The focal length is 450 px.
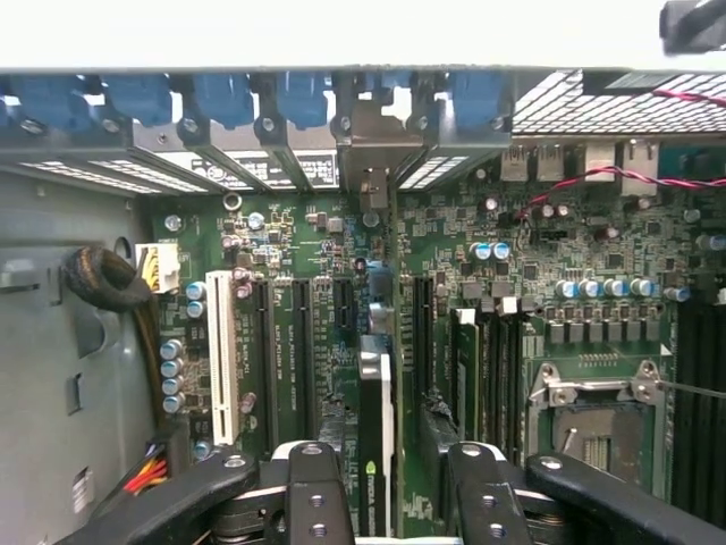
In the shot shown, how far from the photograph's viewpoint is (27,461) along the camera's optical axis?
14.5 centimetres

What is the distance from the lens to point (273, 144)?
120 mm

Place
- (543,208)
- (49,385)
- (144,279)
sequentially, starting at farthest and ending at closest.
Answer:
(543,208), (144,279), (49,385)

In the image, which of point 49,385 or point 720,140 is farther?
point 720,140

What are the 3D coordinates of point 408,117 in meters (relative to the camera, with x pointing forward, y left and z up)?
(0.120, -0.013, 0.043)

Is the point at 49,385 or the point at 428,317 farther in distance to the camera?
the point at 428,317

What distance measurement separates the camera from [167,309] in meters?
0.23

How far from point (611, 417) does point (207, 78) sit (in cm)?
25.1

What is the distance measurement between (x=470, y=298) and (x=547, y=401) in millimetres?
72

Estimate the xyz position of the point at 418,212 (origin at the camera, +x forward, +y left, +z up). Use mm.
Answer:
(230, -29, 33)

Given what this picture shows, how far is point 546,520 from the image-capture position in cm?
9.1

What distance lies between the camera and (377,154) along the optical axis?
0.13 meters

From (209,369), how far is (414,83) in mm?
178

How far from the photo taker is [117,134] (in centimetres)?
11.6

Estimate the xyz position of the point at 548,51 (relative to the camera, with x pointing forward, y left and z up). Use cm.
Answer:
(7.8, -3.3, 4.0)

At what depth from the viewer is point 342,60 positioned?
7.7 cm

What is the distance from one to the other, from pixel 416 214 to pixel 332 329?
7.4 cm

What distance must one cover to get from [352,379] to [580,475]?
15.0cm

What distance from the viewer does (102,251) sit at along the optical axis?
17.4 cm

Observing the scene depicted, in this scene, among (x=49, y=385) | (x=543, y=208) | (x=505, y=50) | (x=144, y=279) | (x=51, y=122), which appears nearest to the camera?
(x=505, y=50)

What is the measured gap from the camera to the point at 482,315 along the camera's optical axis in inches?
8.57

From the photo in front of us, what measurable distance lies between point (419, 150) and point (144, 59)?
0.07 meters

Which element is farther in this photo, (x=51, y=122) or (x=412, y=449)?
(x=412, y=449)
